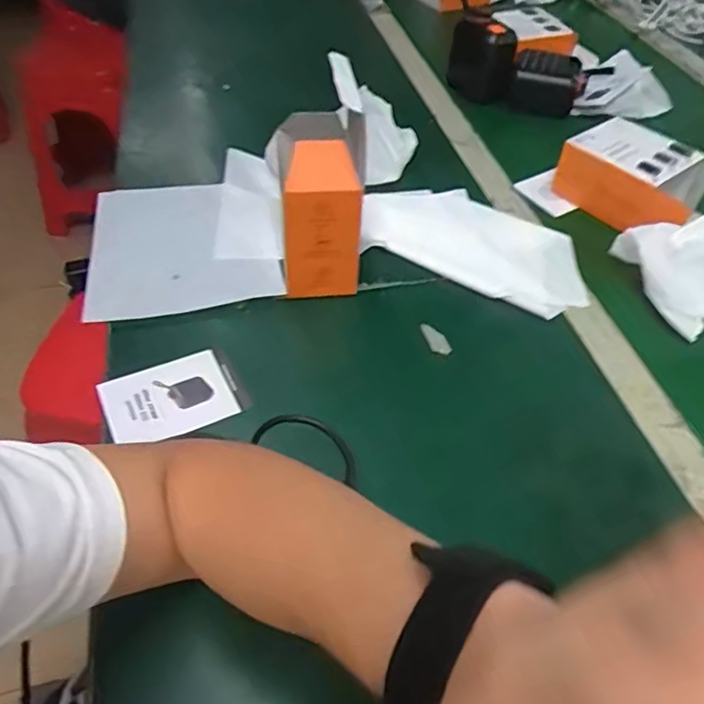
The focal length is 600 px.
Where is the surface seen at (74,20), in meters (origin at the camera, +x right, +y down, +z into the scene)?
(-0.962, -1.151, 2.067)

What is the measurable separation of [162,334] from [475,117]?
0.575 metres

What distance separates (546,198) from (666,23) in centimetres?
61.6

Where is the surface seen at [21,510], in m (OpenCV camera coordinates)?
(-0.130, 0.062, 0.235)

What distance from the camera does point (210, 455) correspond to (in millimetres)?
311

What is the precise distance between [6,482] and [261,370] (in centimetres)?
32.0

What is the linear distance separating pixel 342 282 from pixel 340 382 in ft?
0.322

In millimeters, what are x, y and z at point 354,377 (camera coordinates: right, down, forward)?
(3, 24, 565)

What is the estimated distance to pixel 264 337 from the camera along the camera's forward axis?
54.0 centimetres

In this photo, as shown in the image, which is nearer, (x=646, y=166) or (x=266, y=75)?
(x=646, y=166)

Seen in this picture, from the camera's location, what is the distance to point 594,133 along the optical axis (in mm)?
656

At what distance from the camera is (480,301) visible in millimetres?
548

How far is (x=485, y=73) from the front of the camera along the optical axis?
81.1cm

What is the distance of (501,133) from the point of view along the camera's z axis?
851mm

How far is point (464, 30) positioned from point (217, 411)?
63.6 centimetres

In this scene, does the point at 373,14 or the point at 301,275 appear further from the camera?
the point at 373,14

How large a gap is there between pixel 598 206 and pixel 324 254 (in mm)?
328

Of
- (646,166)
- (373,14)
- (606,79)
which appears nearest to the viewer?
(646,166)

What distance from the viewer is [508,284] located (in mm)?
559

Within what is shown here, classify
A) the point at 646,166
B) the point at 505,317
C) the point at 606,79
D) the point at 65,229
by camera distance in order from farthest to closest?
the point at 65,229 → the point at 606,79 → the point at 646,166 → the point at 505,317

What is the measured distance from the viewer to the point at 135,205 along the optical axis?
2.020 feet

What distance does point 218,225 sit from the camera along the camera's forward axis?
588 mm

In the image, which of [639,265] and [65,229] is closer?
[639,265]
